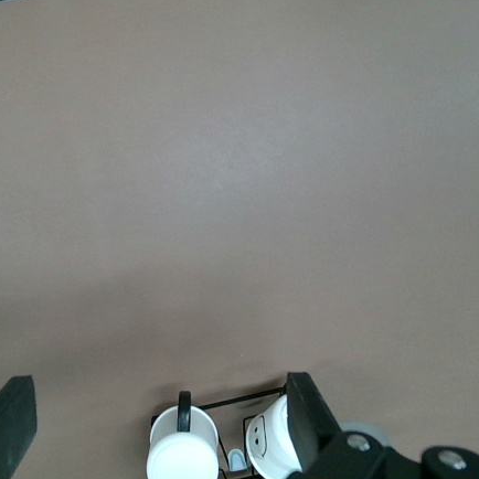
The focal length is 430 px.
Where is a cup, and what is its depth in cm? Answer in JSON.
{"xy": [181, 461], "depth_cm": 51.1}
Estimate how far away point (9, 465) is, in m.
0.13
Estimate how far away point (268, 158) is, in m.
0.63
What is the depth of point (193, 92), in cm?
62.6
